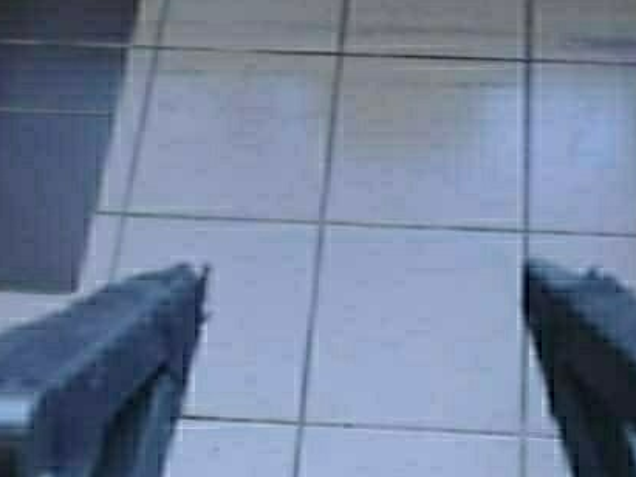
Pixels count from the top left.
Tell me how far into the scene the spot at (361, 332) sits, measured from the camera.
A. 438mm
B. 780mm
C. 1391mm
C.
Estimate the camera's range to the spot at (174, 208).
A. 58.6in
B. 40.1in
A.
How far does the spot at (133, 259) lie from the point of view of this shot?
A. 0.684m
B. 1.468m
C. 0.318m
B.
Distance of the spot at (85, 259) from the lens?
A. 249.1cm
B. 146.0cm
B.
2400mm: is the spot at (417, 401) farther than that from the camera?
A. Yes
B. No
B.
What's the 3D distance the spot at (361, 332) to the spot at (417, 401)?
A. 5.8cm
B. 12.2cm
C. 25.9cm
B.
